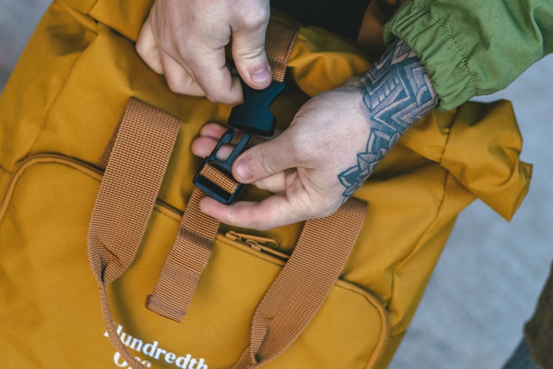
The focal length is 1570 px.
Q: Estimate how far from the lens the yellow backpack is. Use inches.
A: 39.0
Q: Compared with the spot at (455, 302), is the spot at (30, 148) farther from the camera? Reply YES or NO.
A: NO
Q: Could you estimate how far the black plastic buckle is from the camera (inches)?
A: 39.7
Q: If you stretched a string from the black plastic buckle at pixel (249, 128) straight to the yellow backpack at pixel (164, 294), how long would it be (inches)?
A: 4.7
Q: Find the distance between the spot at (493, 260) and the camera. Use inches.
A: 55.9
